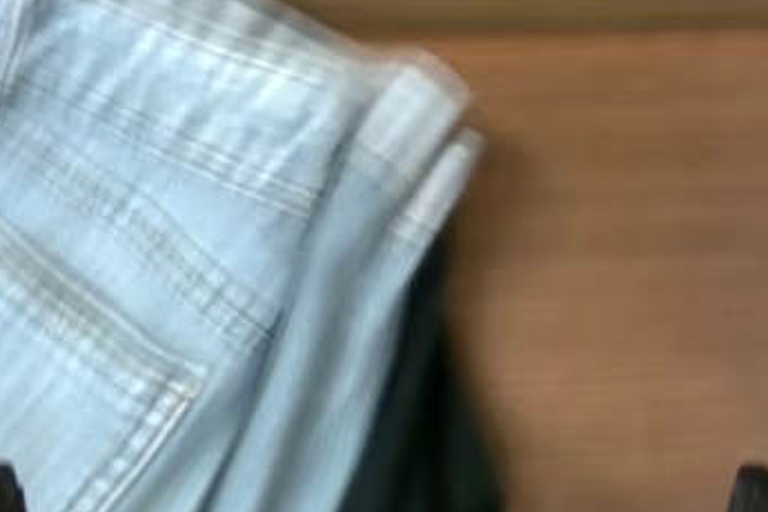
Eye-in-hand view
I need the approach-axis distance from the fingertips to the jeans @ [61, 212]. 15 centimeters.
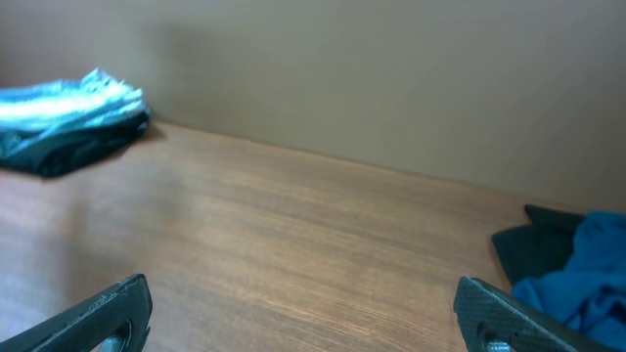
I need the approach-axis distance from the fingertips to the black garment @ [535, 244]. 27 centimeters.
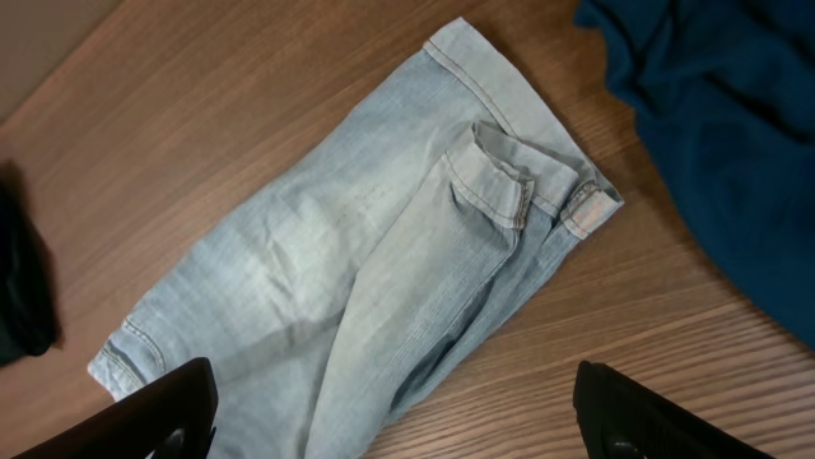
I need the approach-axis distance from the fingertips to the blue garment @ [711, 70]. 17 centimeters.
